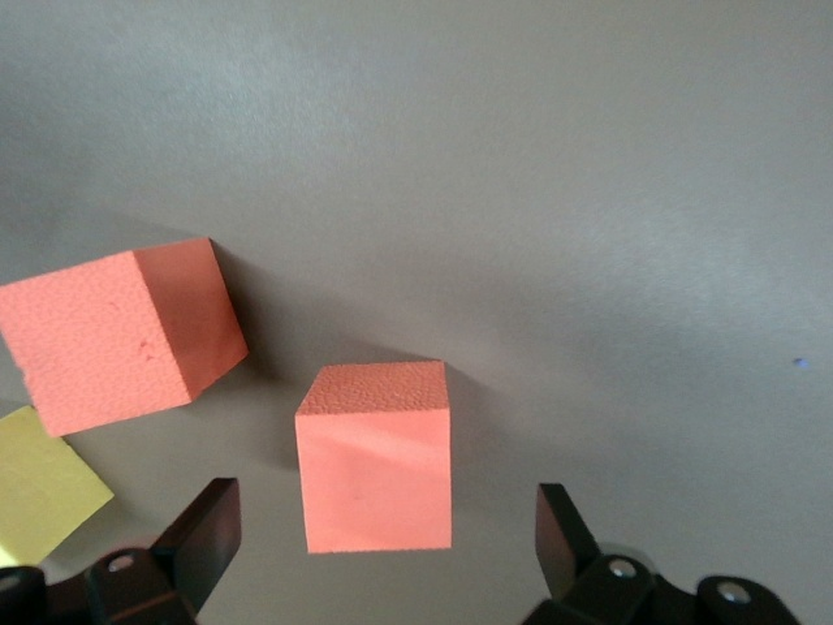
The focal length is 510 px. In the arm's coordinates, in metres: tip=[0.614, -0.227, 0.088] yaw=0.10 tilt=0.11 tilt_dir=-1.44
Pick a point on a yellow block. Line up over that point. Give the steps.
Yellow block: pixel (39, 490)
Spot straight below the gripper: (393, 461)
Error right in the picture ≈ -0.170 m
Error up in the picture ≈ -0.029 m
Picture right, in the arm's axes = (cos(yaw), sin(yaw)) = (cos(0.10), sin(0.10)) = (0.995, 0.100)
Picture up, in the arm's axes = (-sin(yaw), cos(yaw)) = (-0.100, 0.995)
Move = error right × picture right + error up × picture up = -0.170 × (0.995, 0.100) + (-0.029) × (-0.100, 0.995) = (-0.166, -0.046) m
Target = tip + move = (0.614, -0.227) + (-0.166, -0.046) = (0.448, -0.273) m
Distance to move = √((-0.166)² + (-0.046)²) = 0.172 m
Lined up already (within 0.02 m)? 0.172 ≥ 0.02, so no
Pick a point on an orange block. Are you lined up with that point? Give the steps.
Orange block: pixel (374, 457)
Spot straight below the gripper: (393, 461)
Error right in the picture ≈ -0.008 m
Error up in the picture ≈ 0.002 m
Picture right, in the arm's axes = (cos(yaw), sin(yaw)) = (cos(0.10), sin(0.10)) = (0.995, 0.100)
Picture up, in the arm's axes = (-sin(yaw), cos(yaw)) = (-0.100, 0.995)
Move = error right × picture right + error up × picture up = -0.008 × (0.995, 0.100) + 0.002 × (-0.100, 0.995) = (-0.008, 0.001) m
Target = tip + move = (0.614, -0.227) + (-0.008, 0.001) = (0.606, -0.226) m
Distance to move = √((-0.008)² + 0.001²) = 0.008 m
Lined up (within 0.02 m)? 0.008 < 0.02, so yes
